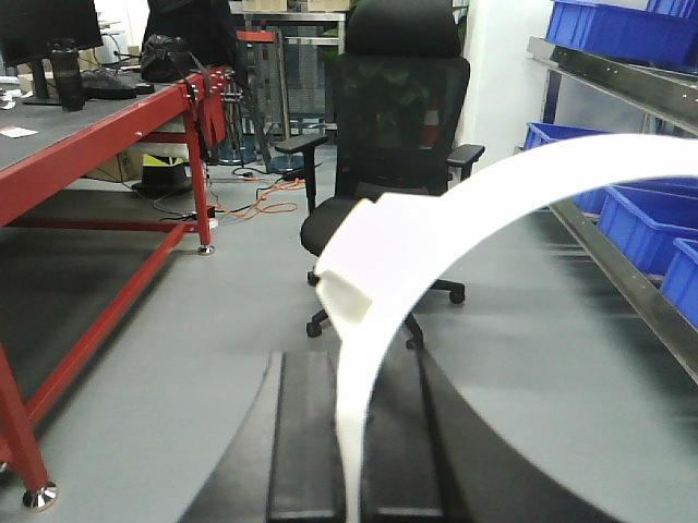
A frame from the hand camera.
Determine the distance from point [563, 435] to the thicker white fitting at [365, 263]. (Unit: metres) Leave out the unit.
Answer: 1.66
How much distance lies between point [127, 479] and the white PVC pipe at [513, 191], point to point? (Unit: metres) Leave out the unit.
Answer: 1.54
From the camera, how far is the thicker white fitting at [365, 263]? (Unit: metres) Leave out the unit.
Answer: 0.09
At what distance from the camera does the white PVC pipe at [513, 191] appear? (Unit: metres) Leave out the unit.
Answer: 0.09
How far is point [373, 375] from where the picture was taken? (Unit: metres) Leave out the unit.
Answer: 0.08
